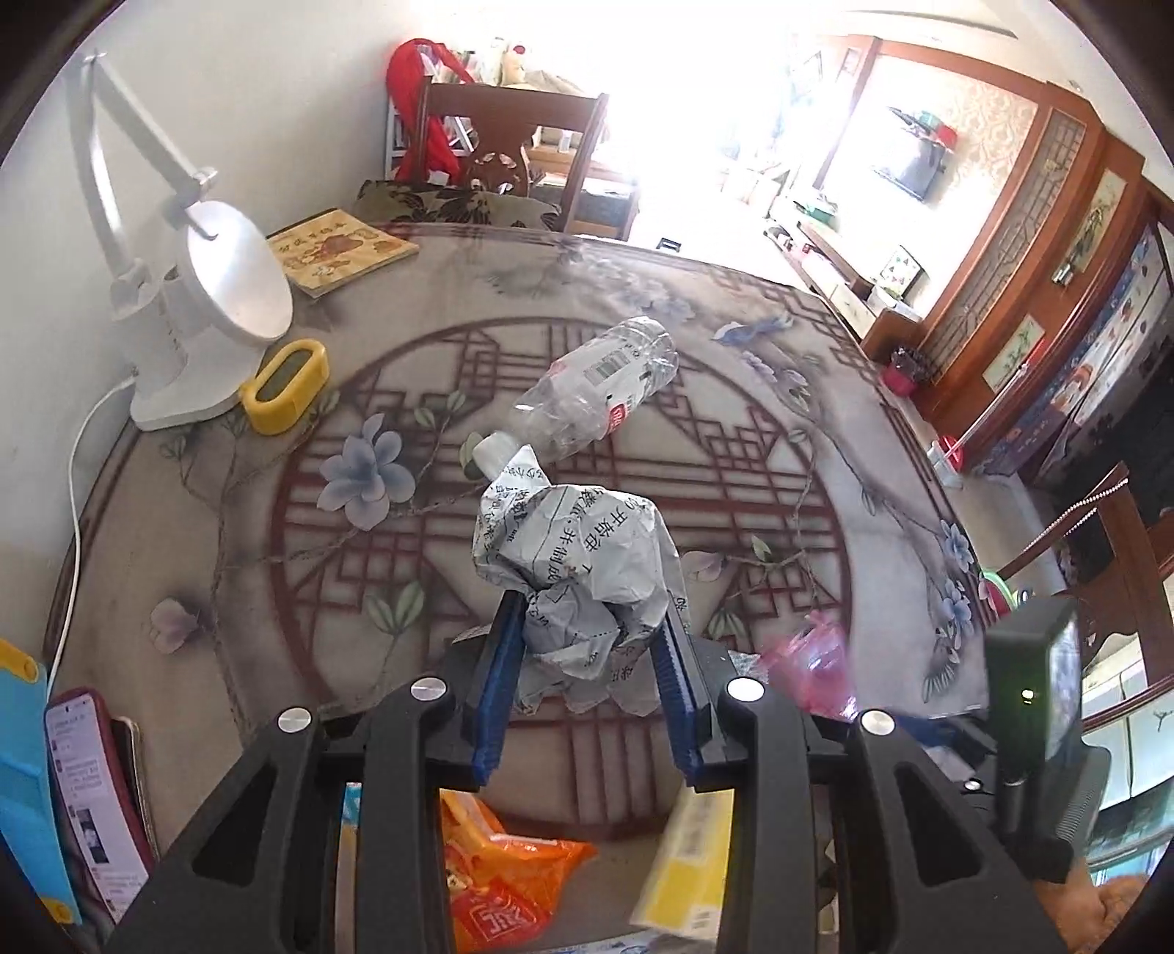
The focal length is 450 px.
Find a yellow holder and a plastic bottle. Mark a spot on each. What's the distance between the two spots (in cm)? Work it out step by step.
Yellow holder: at (271, 415), depth ≈ 26.0 cm
Plastic bottle: at (601, 382), depth ≈ 29.7 cm
Gap across the image ≈ 23.5 cm
Depth gap = 29.7 - 26.0 = 3.7 cm
Total distance = √(gap across the image² + depth gap²) = √(23.5² + 3.7²) = 23.8 cm
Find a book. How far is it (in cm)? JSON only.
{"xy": [328, 249], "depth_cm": 42.9}
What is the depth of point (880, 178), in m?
2.18
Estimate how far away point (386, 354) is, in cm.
34.6
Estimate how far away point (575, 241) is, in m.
0.55
